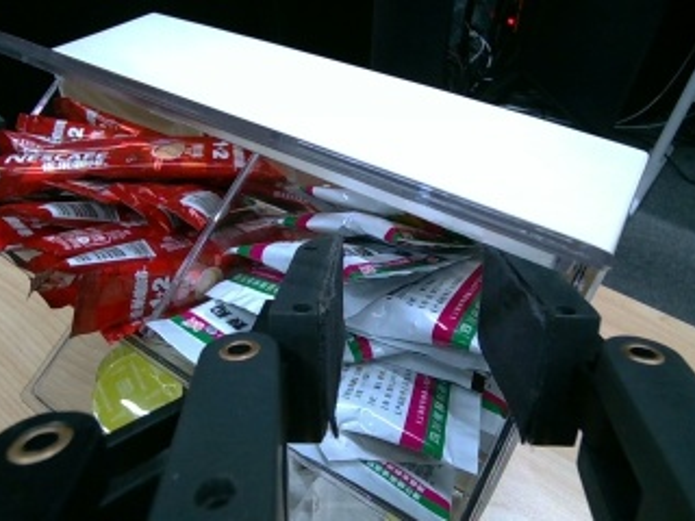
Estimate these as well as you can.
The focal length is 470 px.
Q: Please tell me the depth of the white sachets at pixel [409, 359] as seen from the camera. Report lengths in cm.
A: approximately 17.5cm
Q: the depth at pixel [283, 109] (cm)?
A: approximately 19.3cm
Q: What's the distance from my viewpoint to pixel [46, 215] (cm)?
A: approximately 19.3cm
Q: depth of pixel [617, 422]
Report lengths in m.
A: approximately 0.061m
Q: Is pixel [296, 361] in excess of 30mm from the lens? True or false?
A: true
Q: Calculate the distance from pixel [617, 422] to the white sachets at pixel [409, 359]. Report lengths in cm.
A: approximately 11.6cm
